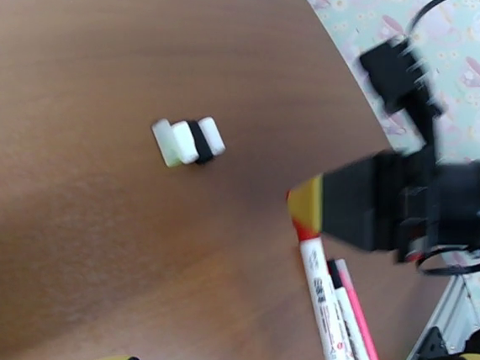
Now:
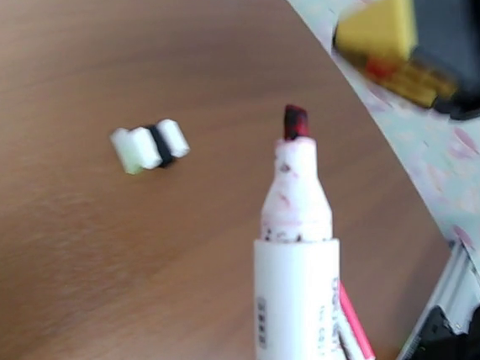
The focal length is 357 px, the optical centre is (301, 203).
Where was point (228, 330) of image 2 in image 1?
[252, 330]
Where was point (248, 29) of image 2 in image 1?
[281, 38]
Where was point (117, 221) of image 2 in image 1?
[152, 212]
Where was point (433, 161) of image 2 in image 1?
hidden
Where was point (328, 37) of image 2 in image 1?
[351, 56]
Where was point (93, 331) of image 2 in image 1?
[121, 322]
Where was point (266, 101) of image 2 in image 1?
[296, 112]
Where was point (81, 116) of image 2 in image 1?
[122, 101]
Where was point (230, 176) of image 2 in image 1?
[261, 181]
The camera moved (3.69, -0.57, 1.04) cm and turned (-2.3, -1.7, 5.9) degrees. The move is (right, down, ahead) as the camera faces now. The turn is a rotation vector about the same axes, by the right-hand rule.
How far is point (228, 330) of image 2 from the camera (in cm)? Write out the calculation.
Same point in image 1: (252, 330)
Lens distortion: too large to triangulate
Depth ~ 26.6 cm
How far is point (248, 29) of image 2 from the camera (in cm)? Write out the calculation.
Same point in image 1: (281, 38)
Lens distortion: too large to triangulate
Depth ~ 47.2 cm
